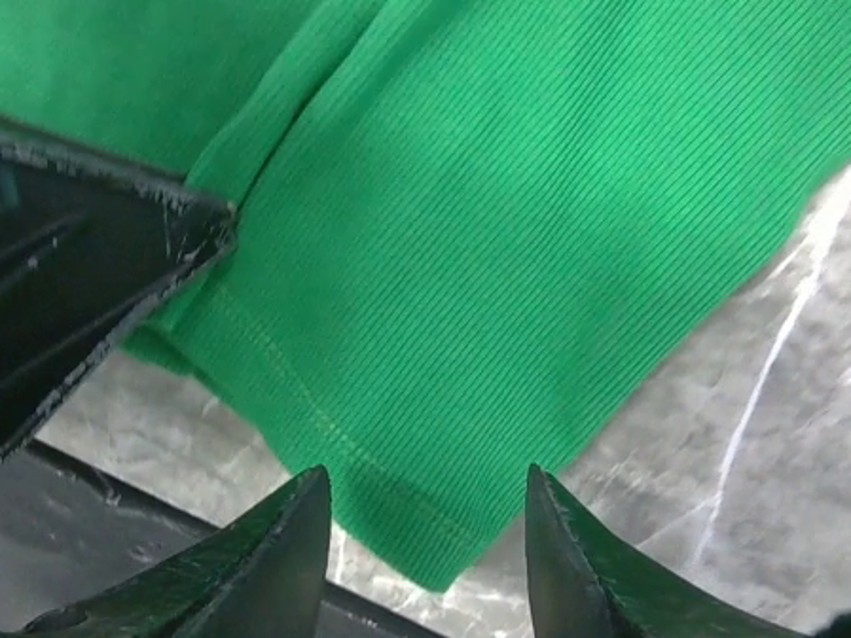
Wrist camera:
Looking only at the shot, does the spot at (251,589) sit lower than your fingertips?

Yes.

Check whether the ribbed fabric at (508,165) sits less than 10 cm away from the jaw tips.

Yes.

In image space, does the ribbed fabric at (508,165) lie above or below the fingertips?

Above.

